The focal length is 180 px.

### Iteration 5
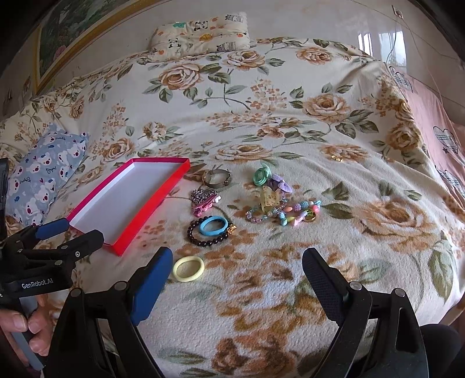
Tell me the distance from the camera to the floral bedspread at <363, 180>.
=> 28.2 cm
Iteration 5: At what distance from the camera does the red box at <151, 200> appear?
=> 29.3 cm
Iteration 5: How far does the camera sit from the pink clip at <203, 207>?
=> 28.8 cm

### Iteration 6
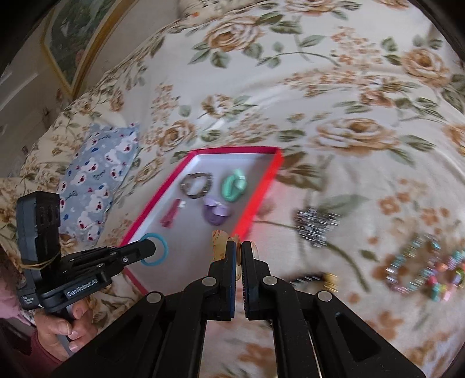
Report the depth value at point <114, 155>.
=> 57.5 cm
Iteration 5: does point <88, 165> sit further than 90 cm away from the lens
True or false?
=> false
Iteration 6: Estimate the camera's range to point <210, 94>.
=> 45.9 cm
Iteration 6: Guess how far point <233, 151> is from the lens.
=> 32.6 cm
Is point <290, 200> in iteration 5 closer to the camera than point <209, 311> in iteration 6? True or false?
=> false
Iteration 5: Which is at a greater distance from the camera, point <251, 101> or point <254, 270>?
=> point <251, 101>
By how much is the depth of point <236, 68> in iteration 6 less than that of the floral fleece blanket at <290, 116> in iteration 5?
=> 16.8 cm
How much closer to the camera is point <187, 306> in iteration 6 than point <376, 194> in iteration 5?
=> 19.0 cm
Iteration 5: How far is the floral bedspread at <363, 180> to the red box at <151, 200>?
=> 39.9 cm
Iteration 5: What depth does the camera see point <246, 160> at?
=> 40.0 cm
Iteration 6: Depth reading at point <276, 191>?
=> 24.6 cm
